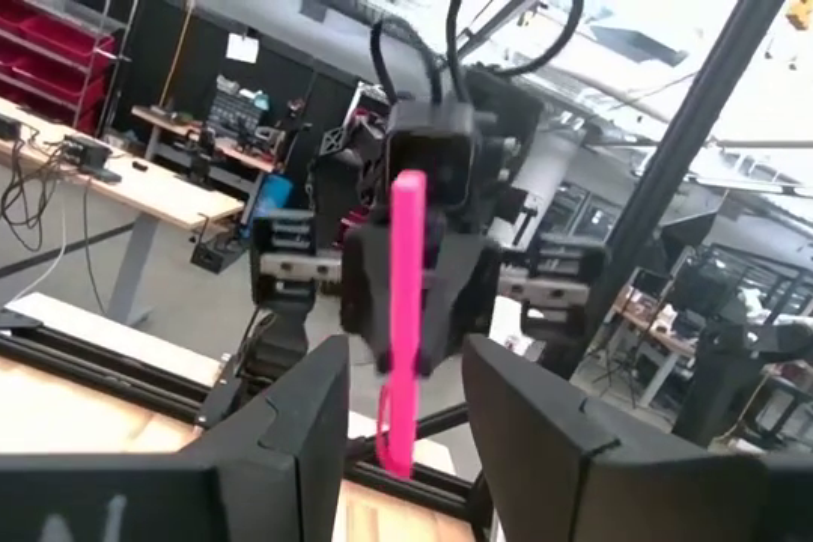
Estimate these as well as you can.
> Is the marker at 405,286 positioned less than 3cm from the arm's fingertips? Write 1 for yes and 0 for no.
0
